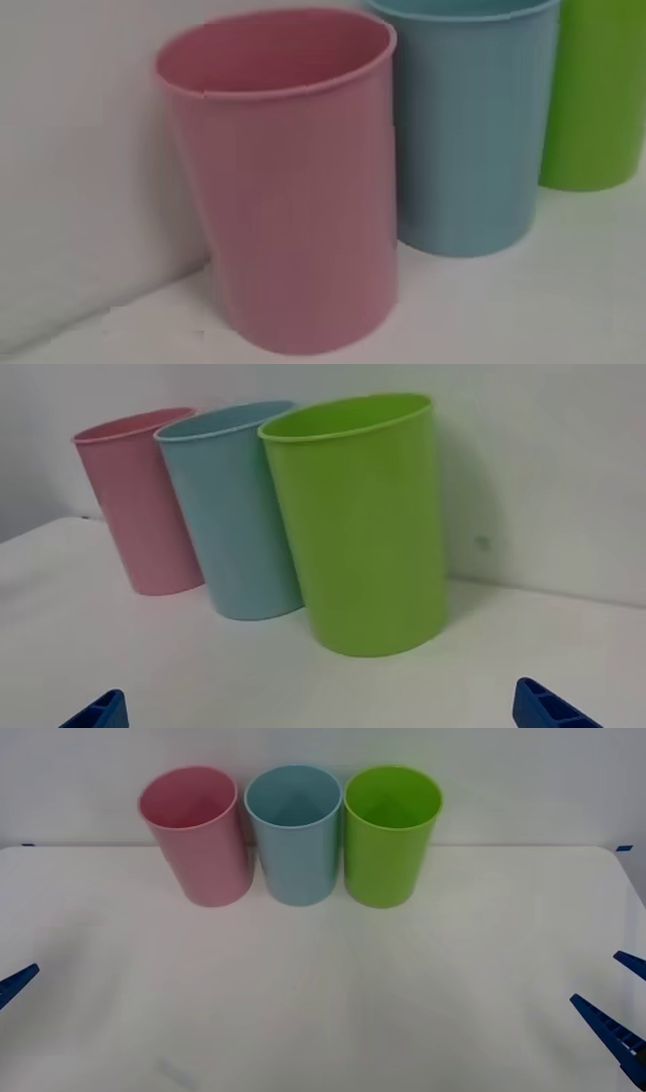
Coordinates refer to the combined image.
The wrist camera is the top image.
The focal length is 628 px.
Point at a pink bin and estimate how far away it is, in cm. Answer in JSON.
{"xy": [294, 173], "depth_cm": 39.4}
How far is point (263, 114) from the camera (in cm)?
36.4
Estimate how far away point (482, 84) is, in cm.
47.4
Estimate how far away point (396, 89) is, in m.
0.501
